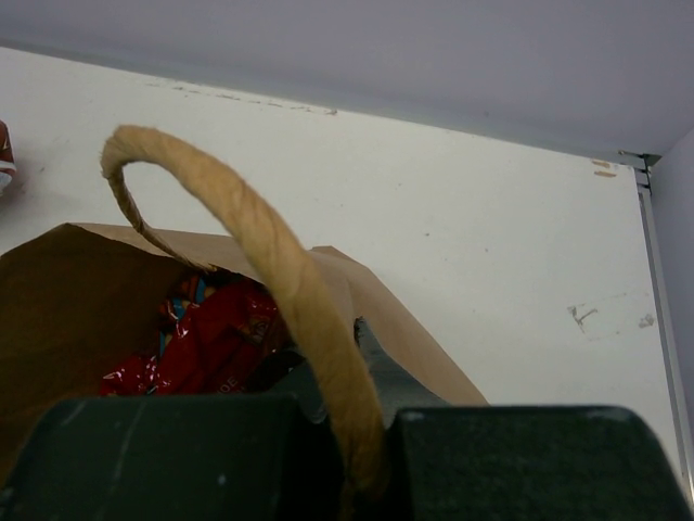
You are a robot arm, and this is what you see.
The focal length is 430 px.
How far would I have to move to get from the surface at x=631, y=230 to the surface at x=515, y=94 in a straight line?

Roughly 24.2 centimeters.

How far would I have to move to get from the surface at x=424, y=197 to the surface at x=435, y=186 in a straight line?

Roughly 2.5 centimeters.

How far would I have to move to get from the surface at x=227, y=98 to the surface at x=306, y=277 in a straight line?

Roughly 64.9 centimeters.

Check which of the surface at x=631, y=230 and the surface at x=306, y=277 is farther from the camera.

The surface at x=631, y=230.

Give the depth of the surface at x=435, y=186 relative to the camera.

Roughly 57.2 centimeters.

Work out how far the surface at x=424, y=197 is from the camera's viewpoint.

Roughly 56.2 centimeters.

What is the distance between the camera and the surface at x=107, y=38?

Roughly 64.0 centimeters.

